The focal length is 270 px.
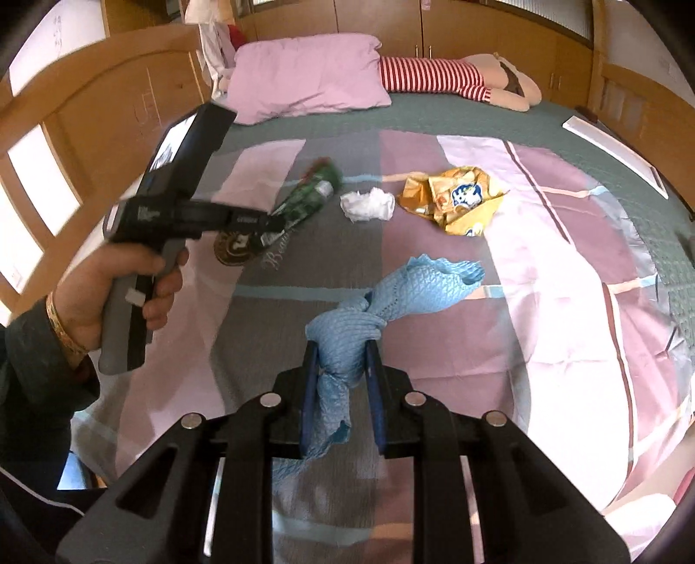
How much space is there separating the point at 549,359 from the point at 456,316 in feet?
0.33

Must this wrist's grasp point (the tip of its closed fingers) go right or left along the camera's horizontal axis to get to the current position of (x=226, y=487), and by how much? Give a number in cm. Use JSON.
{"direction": "left", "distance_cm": 2.9}

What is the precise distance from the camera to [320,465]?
15.7 cm

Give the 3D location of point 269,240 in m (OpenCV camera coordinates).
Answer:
(-0.086, -0.048, 0.296)

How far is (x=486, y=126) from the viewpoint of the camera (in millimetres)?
523

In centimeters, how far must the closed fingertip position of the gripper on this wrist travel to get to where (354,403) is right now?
7.9

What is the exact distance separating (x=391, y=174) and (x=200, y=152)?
29.1 centimetres

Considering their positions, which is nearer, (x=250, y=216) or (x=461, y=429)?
(x=461, y=429)

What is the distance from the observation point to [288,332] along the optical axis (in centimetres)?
23.1

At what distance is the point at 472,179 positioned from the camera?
0.882ft

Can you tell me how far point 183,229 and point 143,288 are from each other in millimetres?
57

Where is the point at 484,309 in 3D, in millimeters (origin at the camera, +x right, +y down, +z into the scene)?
(129, 25, 222)

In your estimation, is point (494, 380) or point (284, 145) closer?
point (494, 380)

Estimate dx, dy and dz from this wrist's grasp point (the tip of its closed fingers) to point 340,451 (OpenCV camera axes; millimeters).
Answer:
(-4, 85, 34)

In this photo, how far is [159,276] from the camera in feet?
0.54

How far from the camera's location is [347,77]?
615 millimetres

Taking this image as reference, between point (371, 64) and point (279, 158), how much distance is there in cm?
54.7

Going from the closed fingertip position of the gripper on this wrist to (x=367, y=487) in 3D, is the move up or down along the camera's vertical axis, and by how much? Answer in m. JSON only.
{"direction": "down", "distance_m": 0.105}

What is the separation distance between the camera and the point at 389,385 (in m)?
0.09

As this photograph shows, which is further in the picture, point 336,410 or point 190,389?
point 190,389

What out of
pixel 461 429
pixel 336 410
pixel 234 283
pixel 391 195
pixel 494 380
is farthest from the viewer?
pixel 391 195

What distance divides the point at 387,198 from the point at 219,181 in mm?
324

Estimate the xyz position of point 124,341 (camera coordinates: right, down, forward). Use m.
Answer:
(-0.160, 0.043, 0.141)

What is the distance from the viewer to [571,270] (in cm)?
22.5

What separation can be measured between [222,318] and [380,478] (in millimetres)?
203

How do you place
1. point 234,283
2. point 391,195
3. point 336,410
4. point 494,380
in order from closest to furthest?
point 336,410, point 494,380, point 234,283, point 391,195

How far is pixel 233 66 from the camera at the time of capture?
72.1cm
